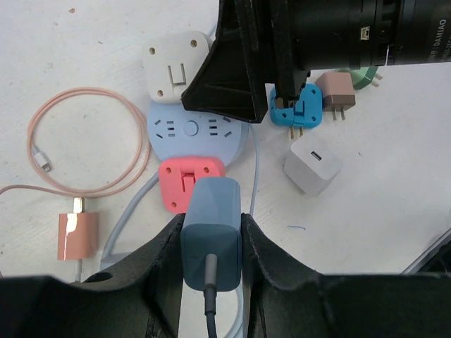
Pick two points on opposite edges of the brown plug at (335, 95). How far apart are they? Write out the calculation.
Real size ≈ 4.3 cm
Opposite edges: (323, 99), (355, 91)
Apparent size = √((355 - 323)² + (99 - 91)²) = 33 px
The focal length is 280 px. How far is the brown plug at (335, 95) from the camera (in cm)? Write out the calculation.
Distance = focal length × real size / apparent size = 280 × 4.3 / 33 = 36.5 cm
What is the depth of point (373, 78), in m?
0.380
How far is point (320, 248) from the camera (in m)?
0.343
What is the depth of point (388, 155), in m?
0.381
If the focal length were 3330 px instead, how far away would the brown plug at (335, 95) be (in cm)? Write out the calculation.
Distance = focal length × real size / apparent size = 3330 × 4.3 / 33 = 433.9 cm
